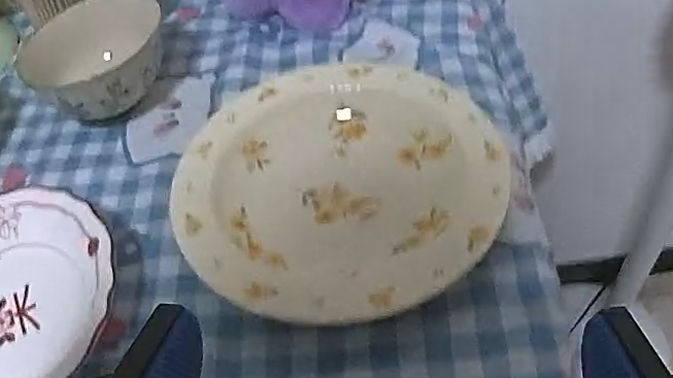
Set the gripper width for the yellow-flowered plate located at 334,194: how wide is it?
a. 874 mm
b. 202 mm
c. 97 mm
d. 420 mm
b

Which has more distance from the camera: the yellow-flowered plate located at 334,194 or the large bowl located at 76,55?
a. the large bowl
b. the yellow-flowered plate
a

